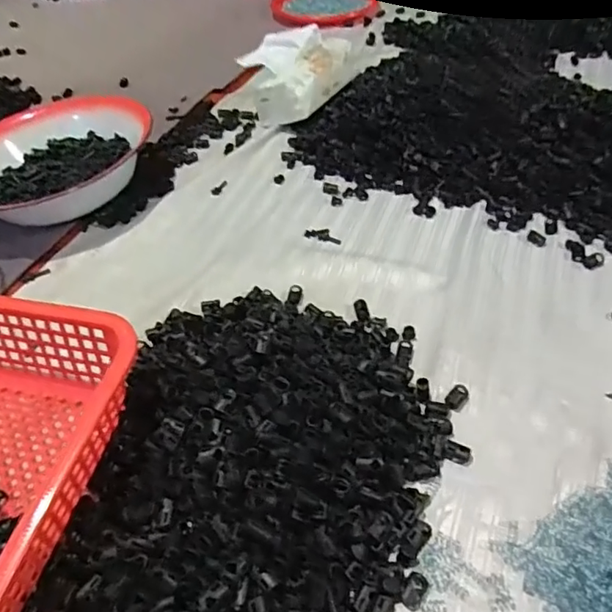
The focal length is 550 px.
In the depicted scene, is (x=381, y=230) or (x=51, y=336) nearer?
(x=51, y=336)

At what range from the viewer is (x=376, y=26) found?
106.2 cm

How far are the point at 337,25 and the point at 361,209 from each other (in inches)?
25.11

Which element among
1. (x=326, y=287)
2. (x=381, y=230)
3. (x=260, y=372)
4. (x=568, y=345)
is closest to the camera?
(x=260, y=372)

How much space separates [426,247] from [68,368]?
37.5cm

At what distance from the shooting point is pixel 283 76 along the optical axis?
0.749m

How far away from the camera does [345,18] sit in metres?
1.111

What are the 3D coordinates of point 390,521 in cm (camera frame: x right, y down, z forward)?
(5.7, 14.5, 37.2)

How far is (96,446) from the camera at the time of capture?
41.8 cm

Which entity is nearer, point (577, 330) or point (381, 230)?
point (577, 330)

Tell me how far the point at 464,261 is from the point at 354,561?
327 mm

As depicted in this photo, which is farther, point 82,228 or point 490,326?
point 82,228

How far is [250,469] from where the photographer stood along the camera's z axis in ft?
1.233

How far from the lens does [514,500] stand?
1.308ft

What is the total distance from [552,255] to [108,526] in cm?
48.9

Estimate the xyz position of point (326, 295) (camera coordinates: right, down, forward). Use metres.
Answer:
(0.020, -0.011, 0.555)

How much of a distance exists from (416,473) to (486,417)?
0.274 ft

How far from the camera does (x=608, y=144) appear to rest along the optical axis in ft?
2.034

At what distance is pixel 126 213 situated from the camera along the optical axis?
67.2cm

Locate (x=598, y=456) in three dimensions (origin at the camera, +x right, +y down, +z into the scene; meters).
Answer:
(0.222, 0.115, 0.418)

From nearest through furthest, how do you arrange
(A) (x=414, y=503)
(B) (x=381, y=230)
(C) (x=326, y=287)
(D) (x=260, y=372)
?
(A) (x=414, y=503), (D) (x=260, y=372), (C) (x=326, y=287), (B) (x=381, y=230)

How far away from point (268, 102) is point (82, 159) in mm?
266

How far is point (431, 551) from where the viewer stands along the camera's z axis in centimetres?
37.6
